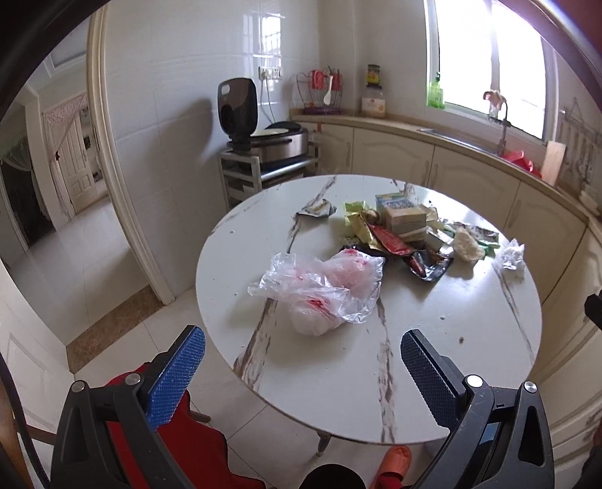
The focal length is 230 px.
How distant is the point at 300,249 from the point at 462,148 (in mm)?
938

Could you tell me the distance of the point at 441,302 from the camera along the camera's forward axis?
0.777ft

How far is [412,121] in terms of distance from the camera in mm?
1266

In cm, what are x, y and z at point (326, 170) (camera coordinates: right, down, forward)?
(14.6, -49.6, 123.2)

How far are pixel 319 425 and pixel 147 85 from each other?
115.0cm

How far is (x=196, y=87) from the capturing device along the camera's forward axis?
0.780 meters

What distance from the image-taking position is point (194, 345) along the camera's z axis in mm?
96

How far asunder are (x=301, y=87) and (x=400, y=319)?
4.722ft

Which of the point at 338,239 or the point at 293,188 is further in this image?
the point at 293,188

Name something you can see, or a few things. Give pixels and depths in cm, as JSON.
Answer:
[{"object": "round marble table", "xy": [464, 319], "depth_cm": 21.4}]

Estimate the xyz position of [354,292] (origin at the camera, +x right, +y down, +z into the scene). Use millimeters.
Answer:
(54, 30, 232)

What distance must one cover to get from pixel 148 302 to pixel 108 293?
1.212ft

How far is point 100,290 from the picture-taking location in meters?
1.176

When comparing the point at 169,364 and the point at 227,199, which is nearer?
the point at 169,364

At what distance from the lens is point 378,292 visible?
23.6cm

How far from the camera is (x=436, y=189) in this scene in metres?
0.939

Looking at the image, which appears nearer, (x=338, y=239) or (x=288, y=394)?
(x=288, y=394)

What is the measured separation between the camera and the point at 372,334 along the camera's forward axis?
0.213 m
